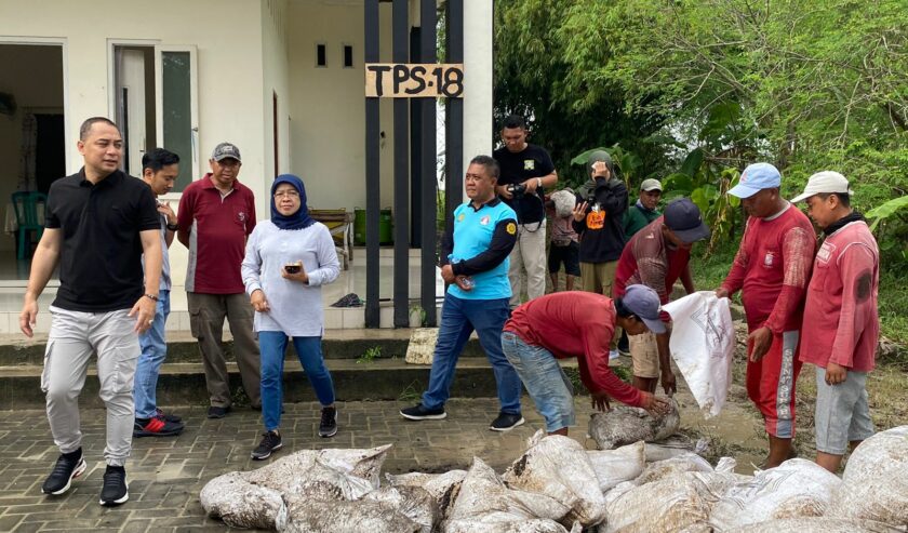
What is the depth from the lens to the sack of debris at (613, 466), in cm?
412.9
